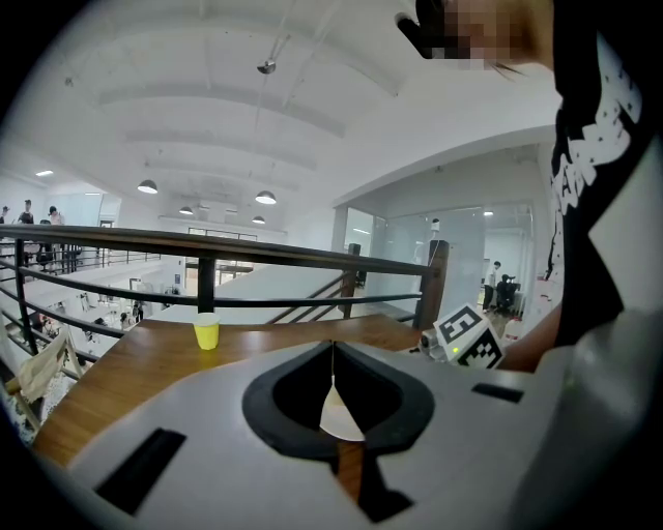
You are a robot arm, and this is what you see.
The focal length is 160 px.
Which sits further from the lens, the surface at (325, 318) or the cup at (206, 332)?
surface at (325, 318)

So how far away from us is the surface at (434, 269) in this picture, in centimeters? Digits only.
125

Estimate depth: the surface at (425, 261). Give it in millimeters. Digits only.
3164

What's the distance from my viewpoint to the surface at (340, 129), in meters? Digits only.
2.69

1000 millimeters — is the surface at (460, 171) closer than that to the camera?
no

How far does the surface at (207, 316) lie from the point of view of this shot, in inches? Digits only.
13

